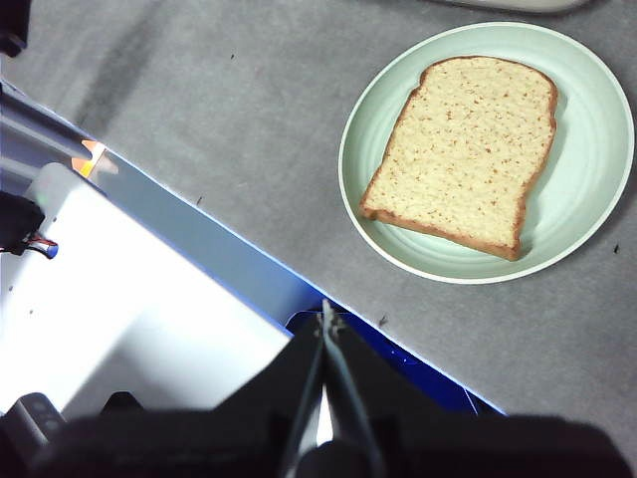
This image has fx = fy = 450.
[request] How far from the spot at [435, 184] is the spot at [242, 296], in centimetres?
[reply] 18.9 centimetres
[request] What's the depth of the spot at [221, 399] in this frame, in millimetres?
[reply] 372 millimetres
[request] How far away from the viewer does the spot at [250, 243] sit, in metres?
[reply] 0.401 metres
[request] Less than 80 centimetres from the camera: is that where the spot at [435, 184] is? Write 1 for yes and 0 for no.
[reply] 1
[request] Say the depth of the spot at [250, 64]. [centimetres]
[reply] 45.4 centimetres
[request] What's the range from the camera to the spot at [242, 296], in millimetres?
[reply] 392 millimetres
